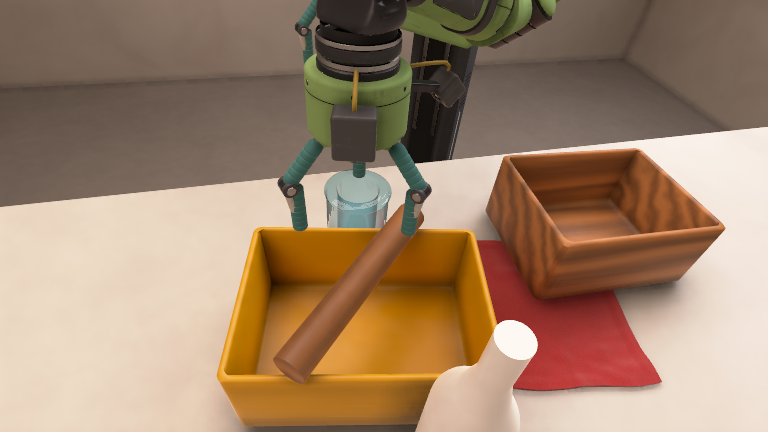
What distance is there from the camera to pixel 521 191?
623 millimetres

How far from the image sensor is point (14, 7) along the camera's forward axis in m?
2.02

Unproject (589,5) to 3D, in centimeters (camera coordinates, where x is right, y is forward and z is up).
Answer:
(136.2, 279.0, 139.5)

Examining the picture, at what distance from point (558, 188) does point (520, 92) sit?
212.5 centimetres

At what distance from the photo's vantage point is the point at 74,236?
646mm

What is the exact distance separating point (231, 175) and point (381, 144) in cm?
171.2

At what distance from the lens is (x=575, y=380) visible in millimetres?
536

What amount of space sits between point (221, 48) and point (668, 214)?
239.4 cm

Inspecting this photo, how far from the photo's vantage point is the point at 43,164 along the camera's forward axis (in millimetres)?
1847

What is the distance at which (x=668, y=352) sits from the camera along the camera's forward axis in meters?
0.58

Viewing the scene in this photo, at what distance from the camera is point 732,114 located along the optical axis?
8.108 feet

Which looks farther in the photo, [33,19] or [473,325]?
[33,19]

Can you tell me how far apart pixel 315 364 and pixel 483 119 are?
87.19 inches

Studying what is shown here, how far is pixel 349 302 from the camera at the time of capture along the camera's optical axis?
1.374 feet

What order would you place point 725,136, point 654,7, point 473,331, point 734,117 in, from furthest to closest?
point 654,7 > point 734,117 > point 725,136 > point 473,331

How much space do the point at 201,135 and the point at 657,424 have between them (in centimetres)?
210.4

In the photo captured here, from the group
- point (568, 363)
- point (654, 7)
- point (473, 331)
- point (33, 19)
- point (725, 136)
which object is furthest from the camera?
point (654, 7)

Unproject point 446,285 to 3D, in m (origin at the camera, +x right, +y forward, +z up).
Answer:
(0.091, 0.615, -0.101)

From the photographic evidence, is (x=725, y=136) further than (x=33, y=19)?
No

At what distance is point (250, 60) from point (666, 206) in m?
2.36

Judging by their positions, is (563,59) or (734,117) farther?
(563,59)

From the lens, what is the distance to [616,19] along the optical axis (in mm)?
2919

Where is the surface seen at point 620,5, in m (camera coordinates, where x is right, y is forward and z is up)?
(1.601, 2.850, 1.425)
